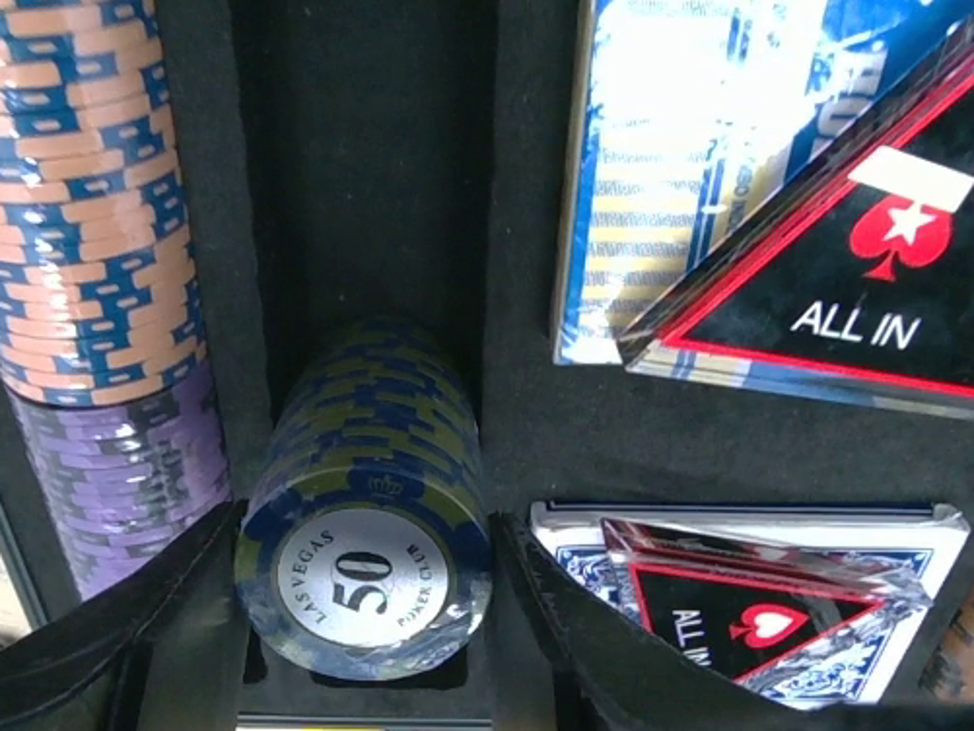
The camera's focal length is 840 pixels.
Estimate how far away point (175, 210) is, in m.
0.14
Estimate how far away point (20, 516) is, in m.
0.19
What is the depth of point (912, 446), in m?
0.17
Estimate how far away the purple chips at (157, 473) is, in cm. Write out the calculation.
Actual size ≈ 3.5 cm
Edge pixels: (46, 496), (227, 459)
Size in pixels = √((227 - 46)² + (496 - 459)²) = 185 px
Depth = focal length × actual size / size in pixels = 840 × 3.5 / 185 = 15.9 cm
